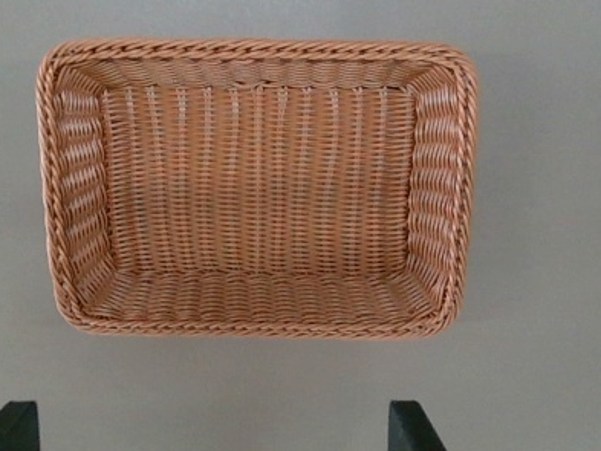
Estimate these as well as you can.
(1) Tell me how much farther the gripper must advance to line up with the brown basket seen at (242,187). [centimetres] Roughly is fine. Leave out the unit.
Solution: 37
